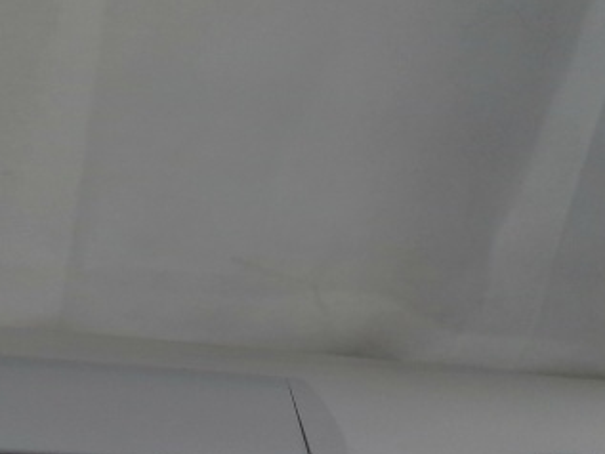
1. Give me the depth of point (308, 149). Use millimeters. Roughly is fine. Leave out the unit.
535
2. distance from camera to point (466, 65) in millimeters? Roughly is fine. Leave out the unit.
529
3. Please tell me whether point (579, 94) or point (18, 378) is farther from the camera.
point (579, 94)
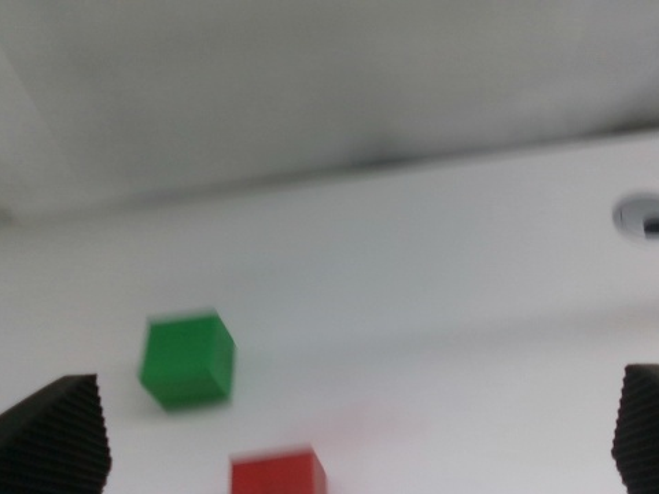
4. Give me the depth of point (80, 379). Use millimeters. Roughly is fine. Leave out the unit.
111
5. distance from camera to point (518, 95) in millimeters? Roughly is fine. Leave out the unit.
571
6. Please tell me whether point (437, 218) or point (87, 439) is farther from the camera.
point (437, 218)
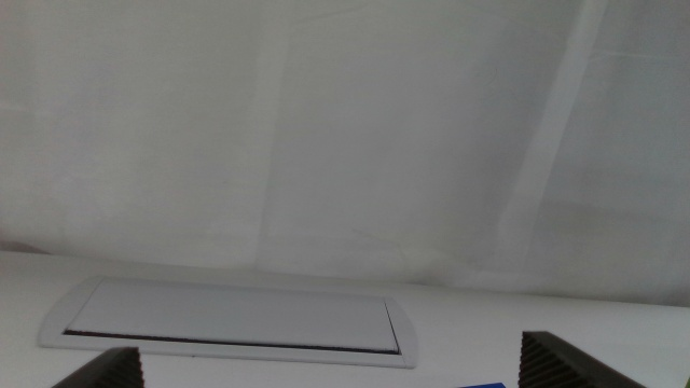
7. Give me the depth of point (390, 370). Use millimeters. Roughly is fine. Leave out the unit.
426
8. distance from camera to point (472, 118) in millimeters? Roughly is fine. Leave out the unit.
518
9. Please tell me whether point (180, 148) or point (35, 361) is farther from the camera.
point (180, 148)
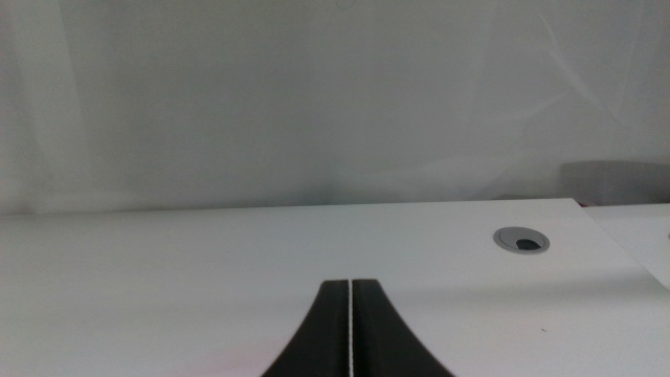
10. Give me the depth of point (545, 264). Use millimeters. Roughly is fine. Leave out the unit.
470
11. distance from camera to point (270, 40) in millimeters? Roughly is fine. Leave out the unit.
528
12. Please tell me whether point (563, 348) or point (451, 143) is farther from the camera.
point (451, 143)
